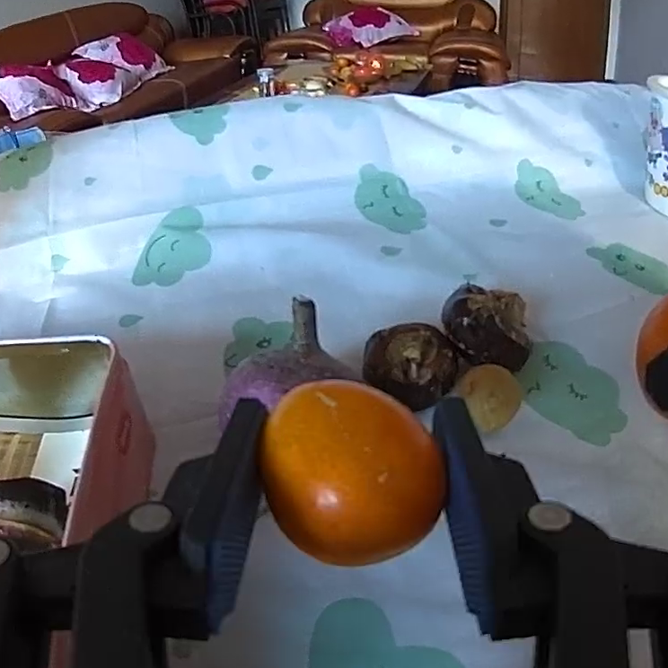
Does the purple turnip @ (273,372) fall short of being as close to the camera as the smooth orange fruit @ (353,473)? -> yes
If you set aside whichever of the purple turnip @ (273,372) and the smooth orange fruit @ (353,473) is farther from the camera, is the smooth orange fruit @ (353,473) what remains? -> yes
